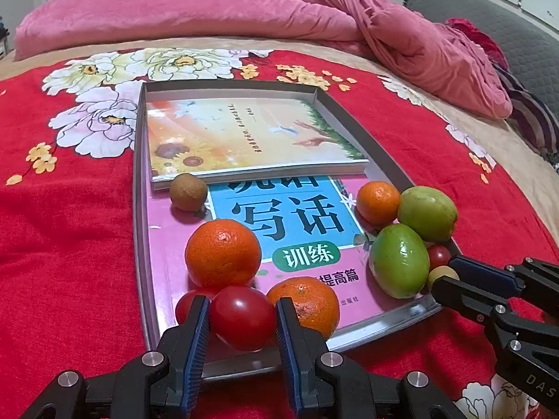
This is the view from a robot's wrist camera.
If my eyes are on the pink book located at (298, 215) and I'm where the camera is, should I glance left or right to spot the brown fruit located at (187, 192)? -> Left.
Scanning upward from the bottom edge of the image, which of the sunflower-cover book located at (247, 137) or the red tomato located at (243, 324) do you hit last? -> The sunflower-cover book.
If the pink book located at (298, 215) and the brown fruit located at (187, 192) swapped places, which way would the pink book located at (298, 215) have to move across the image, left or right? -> Left.
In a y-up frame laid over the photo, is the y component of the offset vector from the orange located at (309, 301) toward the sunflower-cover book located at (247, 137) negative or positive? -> Positive.
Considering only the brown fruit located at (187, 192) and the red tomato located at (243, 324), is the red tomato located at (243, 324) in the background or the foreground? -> The foreground.
